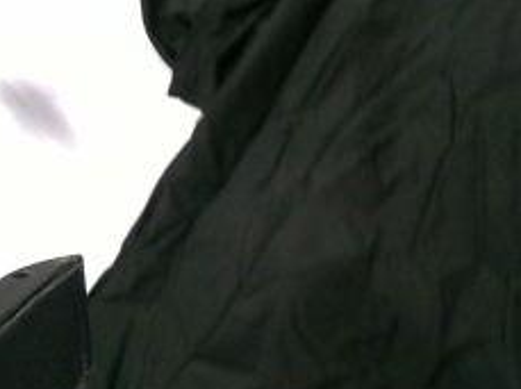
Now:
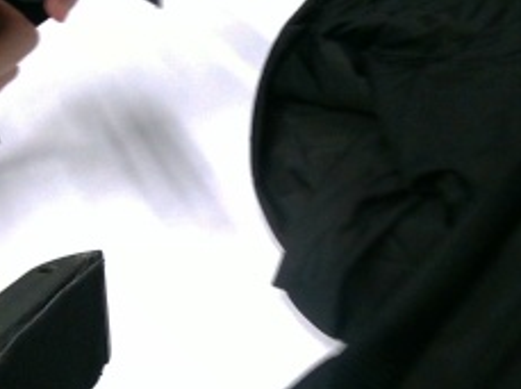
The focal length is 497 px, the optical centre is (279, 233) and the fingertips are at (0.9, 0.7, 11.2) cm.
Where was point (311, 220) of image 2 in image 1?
[192, 42]
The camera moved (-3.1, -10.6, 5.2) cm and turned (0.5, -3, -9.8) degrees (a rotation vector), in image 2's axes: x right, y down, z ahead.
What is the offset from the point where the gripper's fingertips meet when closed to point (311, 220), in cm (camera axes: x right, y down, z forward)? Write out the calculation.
Same point in image 1: (192, 42)
Lens distortion: small
Corrected for the turn = (192, 42) rotated by (-0.5, 3, 9.8) degrees = (252, 38)
Shift in y = 38 - 220 = -182 px
Pixels from centre = 38 - 233 = -195 px
Depth = (focal length * move down - pixels from centre * move ahead) / shift = (497 * (-10.6) - (-195) * 5.2) / (-182) = (-5268.2 - (-1014)) / (-182) = -4254.2 / (-182) = 23.4 cm
Right of the camera = (x - centre x) * depth / focal length = (311 - 279) * 23.4 / 497 = 1.5 cm
Down from the camera = (y - centre y) * depth / focal length = (220 - 233) * 23.4 / 497 = -0.6 cm
Offset = (right, down, depth) - fingertips = (1.5, -0.6, 23.4) - (0.9, 0.7, 11.2) = (0.6, -1.3, 12.2) cm
If I closed now, would that point be between the fingertips? no
